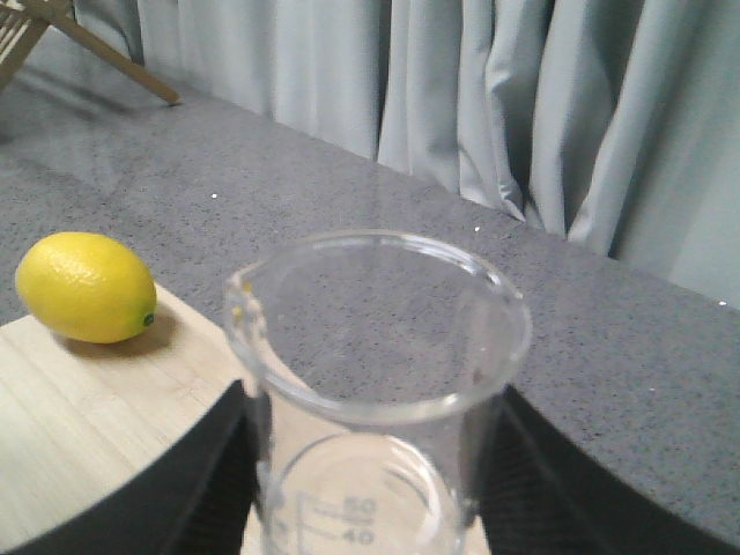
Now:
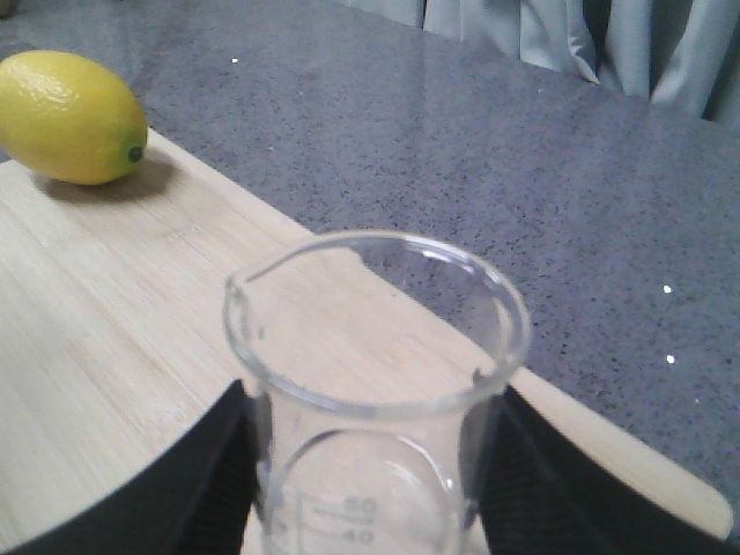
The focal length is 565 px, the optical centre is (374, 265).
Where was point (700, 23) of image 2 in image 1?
[601, 186]
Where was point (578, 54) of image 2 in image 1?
[507, 198]
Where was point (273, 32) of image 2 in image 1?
[246, 165]
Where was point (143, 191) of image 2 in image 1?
[151, 345]
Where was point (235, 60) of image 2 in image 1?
[214, 196]
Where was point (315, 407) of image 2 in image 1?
moved
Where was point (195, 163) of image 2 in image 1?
[191, 312]
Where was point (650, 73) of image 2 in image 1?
[565, 217]
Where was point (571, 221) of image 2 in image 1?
hidden
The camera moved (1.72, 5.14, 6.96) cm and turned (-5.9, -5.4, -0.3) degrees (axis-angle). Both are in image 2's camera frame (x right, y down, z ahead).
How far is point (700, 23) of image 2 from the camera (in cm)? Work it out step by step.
Match in image 1: (601, 186)
Lens distortion: small
Without the rotation = (601, 186) rotated by (5.9, 5.4, 0.3) degrees = (672, 122)
Shift in y = 122 − 23 = 99 px
Pixels from centre = 122 − 265 = -143 px
Depth = (focal length × move down − pixels from centre × move ahead) ÷ shift = (565 × 5.14 − (-143) × 6.96) ÷ 99 = (2904.1 − (-995.28)) ÷ 99 = 3899.38 ÷ 99 = 39.4 cm
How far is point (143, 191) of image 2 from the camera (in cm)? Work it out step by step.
Match in image 1: (151, 345)
Lens distortion: small
Without the rotation = (151, 345) rotated by (5.9, 5.4, 0.3) degrees = (212, 284)
Shift in y = 284 − 191 = 93 px
Pixels from centre = 284 − 265 = 19 px
Depth = (focal length × move down − pixels from centre × move ahead) ÷ shift = (565 × 5.14 − 19 × 6.96) ÷ 93 = (2904.1 − 132.24) ÷ 93 = 2771.86 ÷ 93 = 29.8 cm
